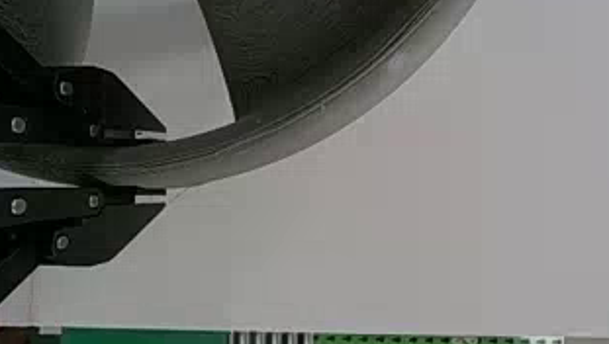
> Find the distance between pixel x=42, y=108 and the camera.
112 mm
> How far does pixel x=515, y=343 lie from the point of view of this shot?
1237 mm
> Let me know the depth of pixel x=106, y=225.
127 mm
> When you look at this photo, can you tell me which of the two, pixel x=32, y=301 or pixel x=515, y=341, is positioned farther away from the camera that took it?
pixel x=515, y=341
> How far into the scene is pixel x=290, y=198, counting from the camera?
387 mm
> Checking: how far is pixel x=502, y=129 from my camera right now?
373 mm
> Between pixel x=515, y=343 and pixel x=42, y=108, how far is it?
1433 mm
